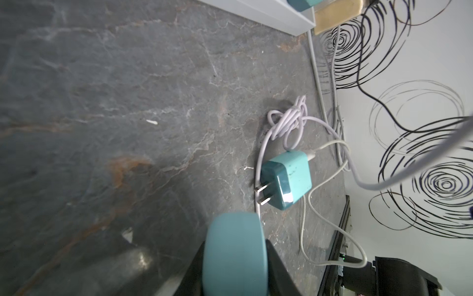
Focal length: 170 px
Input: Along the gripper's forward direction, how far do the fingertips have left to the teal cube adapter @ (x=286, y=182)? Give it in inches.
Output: Approx. 2.3 in.
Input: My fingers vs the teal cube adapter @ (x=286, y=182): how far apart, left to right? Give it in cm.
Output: 4.7 cm to the right, more or less.
